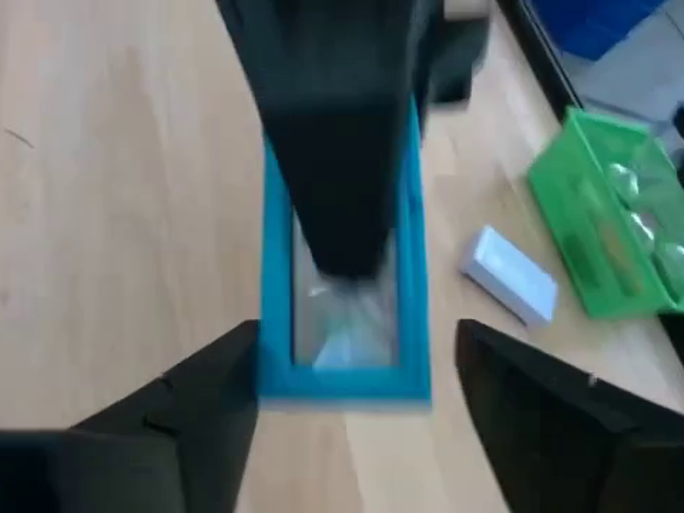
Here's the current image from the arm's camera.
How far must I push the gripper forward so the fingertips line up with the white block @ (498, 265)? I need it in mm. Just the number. 163
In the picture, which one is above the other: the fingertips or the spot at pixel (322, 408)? the fingertips
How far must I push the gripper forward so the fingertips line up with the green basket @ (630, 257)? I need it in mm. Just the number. 175
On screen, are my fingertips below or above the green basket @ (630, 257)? below
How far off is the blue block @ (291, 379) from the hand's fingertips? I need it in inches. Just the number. 0.9
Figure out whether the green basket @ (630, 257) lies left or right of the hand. right
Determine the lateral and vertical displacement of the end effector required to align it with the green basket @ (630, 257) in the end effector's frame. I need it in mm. 187 right; 45 down
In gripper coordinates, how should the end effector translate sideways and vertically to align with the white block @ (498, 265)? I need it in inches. 3.9 right; 1.8 down
